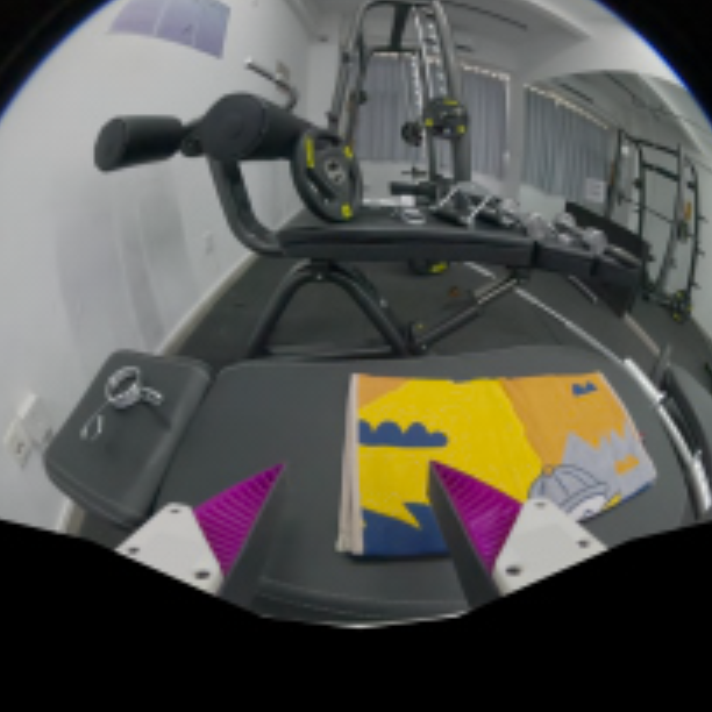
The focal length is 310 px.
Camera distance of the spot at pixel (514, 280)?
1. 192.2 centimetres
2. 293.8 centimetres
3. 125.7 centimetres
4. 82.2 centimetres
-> 4
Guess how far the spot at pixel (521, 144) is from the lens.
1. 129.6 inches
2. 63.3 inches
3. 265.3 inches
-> 1
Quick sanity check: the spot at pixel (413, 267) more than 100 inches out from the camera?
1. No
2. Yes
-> 1
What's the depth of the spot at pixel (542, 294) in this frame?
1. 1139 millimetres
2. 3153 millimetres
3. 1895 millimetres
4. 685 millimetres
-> 3
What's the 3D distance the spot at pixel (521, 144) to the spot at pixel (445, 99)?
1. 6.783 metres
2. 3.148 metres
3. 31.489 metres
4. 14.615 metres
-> 2
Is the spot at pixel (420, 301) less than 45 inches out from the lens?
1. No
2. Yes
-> 1
